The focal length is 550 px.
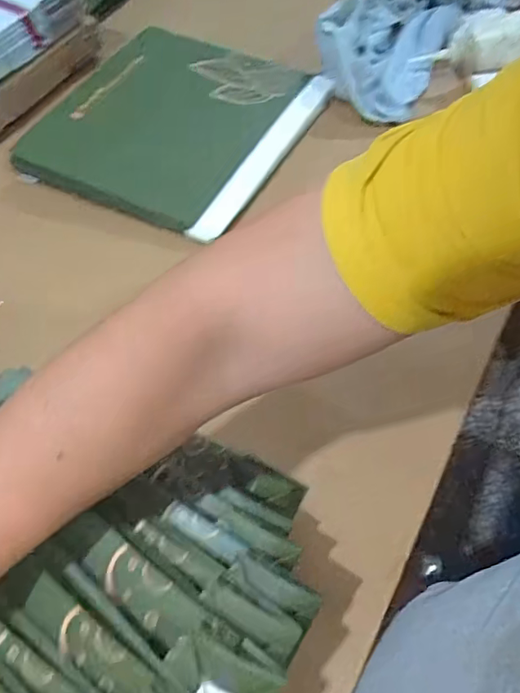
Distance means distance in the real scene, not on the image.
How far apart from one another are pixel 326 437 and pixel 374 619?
0.480ft

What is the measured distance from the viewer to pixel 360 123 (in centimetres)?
71.3

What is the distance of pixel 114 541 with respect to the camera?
316 millimetres

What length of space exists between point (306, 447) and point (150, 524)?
177mm

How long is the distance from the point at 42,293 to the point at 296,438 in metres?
0.369

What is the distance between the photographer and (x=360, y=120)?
713 mm

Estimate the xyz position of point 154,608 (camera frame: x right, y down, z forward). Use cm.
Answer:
(-5.8, 14.6, 30.5)

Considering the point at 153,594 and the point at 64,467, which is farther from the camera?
the point at 153,594

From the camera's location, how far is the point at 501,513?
108.0 cm

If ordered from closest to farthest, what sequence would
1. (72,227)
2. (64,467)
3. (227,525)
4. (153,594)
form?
(64,467)
(153,594)
(227,525)
(72,227)

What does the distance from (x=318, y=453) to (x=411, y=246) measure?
0.934 feet

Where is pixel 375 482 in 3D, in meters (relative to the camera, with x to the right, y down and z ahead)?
(0.100, 0.118, 0.469)

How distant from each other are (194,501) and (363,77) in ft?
2.021

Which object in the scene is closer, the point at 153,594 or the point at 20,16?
the point at 153,594

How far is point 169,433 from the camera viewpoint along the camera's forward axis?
0.927 feet

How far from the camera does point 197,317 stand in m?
0.258

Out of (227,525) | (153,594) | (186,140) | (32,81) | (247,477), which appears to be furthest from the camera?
(32,81)

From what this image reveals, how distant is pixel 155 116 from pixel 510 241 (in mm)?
582

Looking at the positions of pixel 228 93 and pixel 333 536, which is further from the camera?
pixel 228 93

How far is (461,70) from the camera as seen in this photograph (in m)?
0.734

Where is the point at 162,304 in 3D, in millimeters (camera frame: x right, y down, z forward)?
(-46, -20, 259)

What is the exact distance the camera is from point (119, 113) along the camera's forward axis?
68.5cm

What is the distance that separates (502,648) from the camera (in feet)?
1.241
